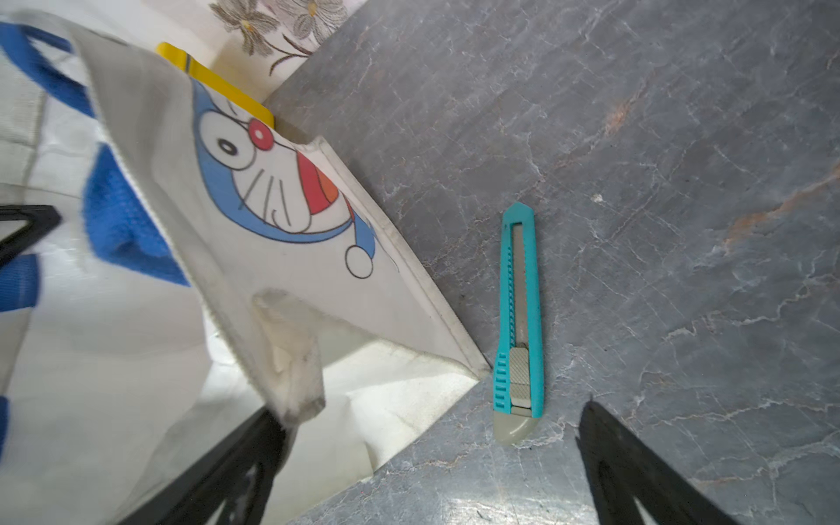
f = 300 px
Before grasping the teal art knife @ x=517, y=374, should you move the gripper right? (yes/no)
yes
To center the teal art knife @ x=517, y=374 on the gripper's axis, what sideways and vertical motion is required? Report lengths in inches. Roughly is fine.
2 inches to the right, then 3 inches down
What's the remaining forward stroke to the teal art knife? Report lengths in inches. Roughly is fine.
about 3 inches
